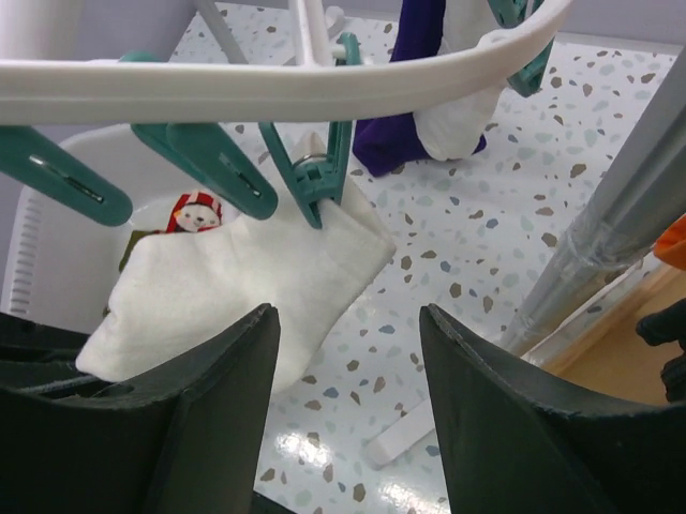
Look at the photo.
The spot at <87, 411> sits 4.3cm from the camera.
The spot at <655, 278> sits 42.6cm from the camera.
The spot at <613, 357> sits 44.2cm from the camera.
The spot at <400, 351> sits 50.9cm from the camera.
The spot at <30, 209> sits 52.1cm from the camera.
